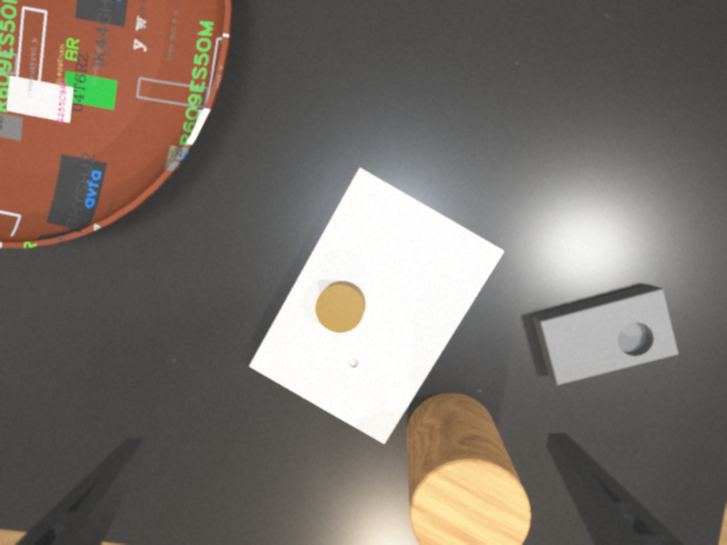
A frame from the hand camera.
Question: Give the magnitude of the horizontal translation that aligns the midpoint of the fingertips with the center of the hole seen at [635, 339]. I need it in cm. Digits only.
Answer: 14.4

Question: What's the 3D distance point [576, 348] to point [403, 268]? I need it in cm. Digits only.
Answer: 10.6

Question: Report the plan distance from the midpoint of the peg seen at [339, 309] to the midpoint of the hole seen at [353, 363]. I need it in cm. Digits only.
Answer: 3.6

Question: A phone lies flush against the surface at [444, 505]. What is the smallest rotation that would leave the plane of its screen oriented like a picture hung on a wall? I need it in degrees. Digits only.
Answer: 90

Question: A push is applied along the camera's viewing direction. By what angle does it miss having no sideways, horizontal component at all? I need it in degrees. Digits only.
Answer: 8

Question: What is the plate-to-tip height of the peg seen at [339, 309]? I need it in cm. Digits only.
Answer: 1.6

